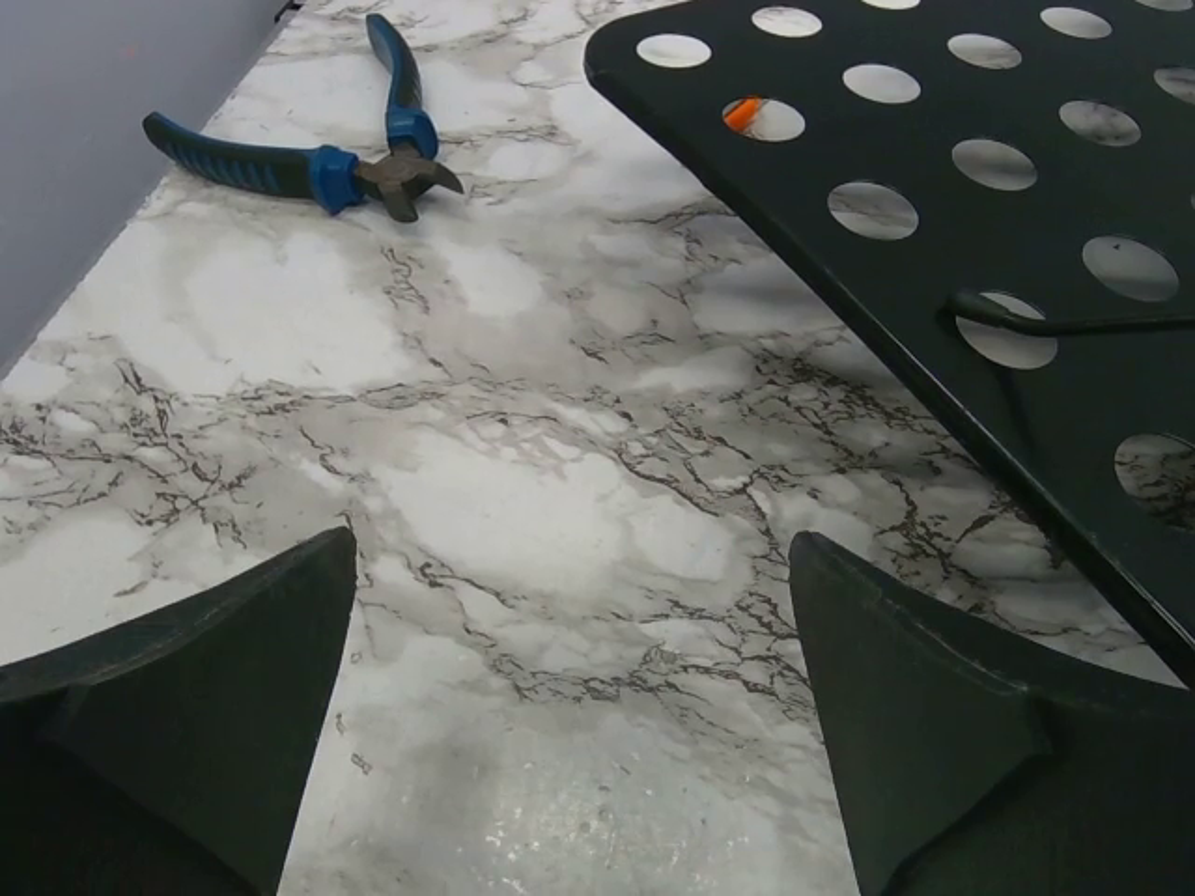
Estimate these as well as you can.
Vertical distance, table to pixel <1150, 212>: 0.072 m.
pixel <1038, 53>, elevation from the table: 0.070 m.
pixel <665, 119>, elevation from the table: 0.082 m.
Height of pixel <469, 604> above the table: 0.000 m.
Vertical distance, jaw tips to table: 0.062 m.
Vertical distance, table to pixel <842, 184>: 0.080 m.
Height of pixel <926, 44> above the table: 0.073 m.
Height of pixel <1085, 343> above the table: 0.076 m.
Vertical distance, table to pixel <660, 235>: 0.000 m.
